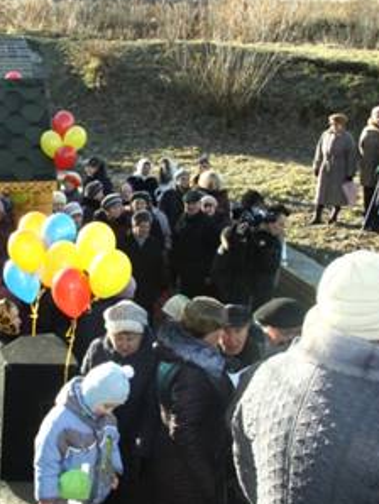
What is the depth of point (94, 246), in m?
5.426
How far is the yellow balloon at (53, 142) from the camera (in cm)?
860.2
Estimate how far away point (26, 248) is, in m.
5.672
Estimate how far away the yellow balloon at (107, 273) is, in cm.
532.6
